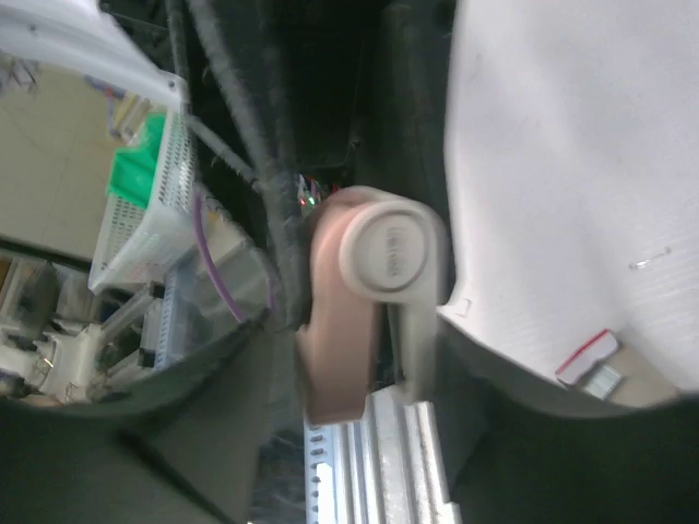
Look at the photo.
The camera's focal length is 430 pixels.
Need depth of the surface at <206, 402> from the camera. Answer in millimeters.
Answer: 78 mm
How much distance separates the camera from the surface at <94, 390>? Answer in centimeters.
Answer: 77.2 cm
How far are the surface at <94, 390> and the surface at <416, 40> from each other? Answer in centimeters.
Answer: 86.8 cm
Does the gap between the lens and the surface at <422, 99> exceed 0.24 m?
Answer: No
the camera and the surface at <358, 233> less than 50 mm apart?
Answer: No
